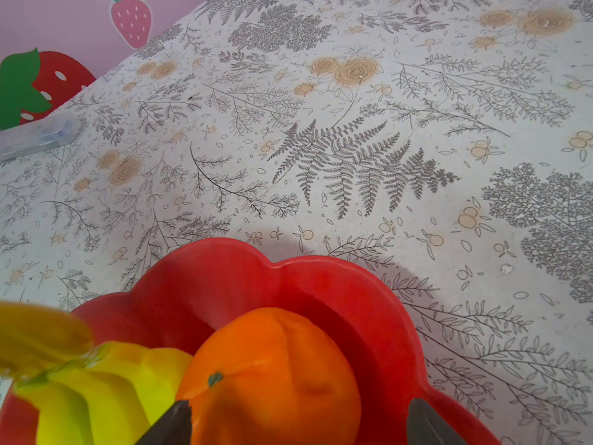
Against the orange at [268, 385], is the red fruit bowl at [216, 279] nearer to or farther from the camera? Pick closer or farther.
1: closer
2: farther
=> 2
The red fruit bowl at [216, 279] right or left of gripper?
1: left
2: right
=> 1
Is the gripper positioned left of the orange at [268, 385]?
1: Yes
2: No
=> 2
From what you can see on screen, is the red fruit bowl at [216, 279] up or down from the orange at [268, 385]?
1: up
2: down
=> 1
